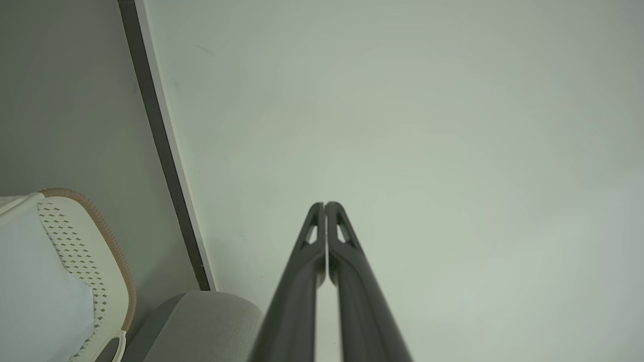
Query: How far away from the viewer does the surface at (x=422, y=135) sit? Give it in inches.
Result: 27.0 inches
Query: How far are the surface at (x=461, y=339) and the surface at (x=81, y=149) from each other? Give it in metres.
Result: 1.445 metres
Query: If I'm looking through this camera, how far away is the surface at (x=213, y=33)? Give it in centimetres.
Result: 59.8 centimetres
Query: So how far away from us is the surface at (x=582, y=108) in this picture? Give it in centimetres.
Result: 62.9 centimetres
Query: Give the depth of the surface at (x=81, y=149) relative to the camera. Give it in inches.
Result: 19.5 inches
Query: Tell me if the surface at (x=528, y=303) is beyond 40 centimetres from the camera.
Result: Yep
